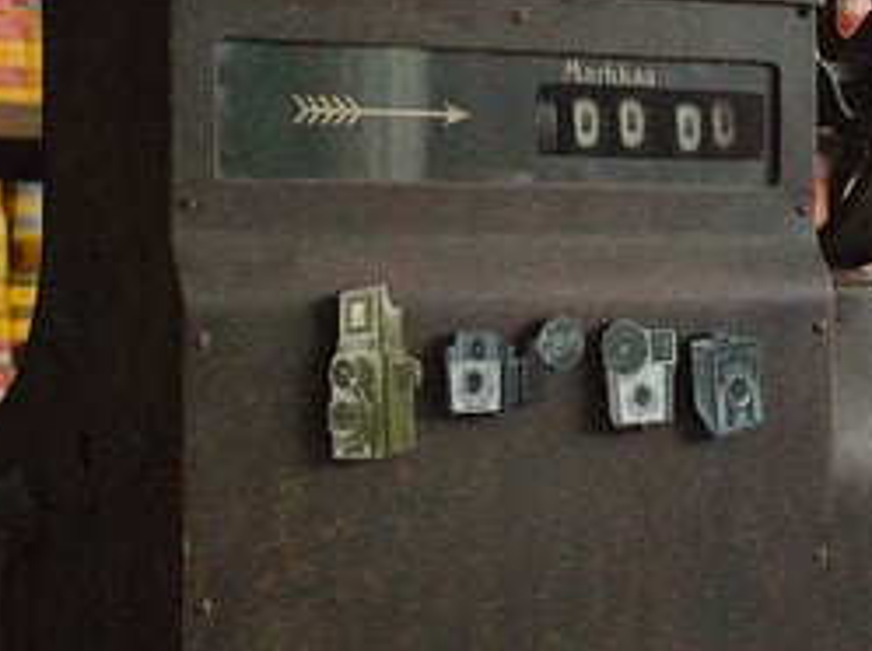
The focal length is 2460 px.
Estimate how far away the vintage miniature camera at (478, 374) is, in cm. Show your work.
Opposite edges: (478, 331), (478, 416)
Real span: about 4.5 cm
Span in pixels = 416 - 331 = 85 px
Depth = focal length * real span / span in pixels = 2460 * 4.5 / 85 = 130.2 cm
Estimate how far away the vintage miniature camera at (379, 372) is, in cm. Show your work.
Opposite edges: (377, 283), (371, 461)
Real span: about 9.0 cm
Span in pixels = sqrt((377 - 371)^2 + (461 - 283)^2) = 178 px
Depth = focal length * real span / span in pixels = 2460 * 9.0 / 178 = 124.4 cm
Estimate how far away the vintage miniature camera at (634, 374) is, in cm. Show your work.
Opposite edges: (632, 320), (632, 430)
Real span: about 6.0 cm
Span in pixels = 430 - 320 = 110 px
Depth = focal length * real span / span in pixels = 2460 * 6.0 / 110 = 134.2 cm
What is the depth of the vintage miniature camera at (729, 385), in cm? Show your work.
Opposite edges: (722, 331), (722, 439)
Real span: about 6.1 cm
Span in pixels = 439 - 331 = 108 px
Depth = focal length * real span / span in pixels = 2460 * 6.1 / 108 = 138.9 cm
